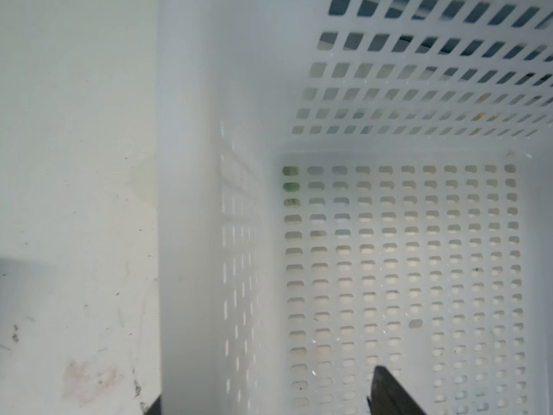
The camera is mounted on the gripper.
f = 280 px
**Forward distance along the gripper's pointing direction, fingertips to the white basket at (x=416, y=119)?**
The white basket at (x=416, y=119): 10.5 centimeters.

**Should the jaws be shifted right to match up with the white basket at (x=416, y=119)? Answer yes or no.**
yes

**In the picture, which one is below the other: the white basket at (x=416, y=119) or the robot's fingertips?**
In the picture, the robot's fingertips are below the white basket at (x=416, y=119).

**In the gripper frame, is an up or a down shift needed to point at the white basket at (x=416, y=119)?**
Move up.

